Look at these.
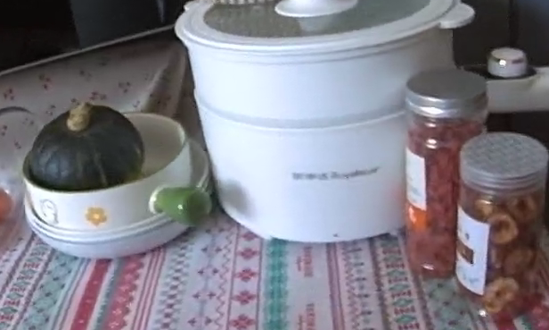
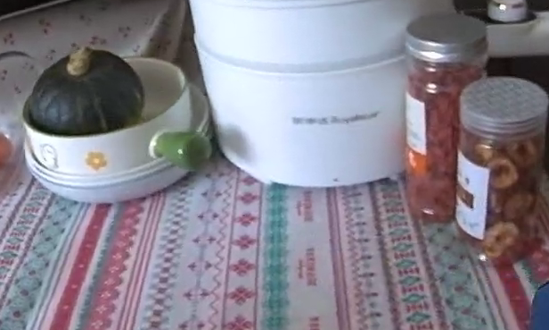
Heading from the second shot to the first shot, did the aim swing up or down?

up

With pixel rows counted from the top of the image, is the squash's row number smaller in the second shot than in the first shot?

yes

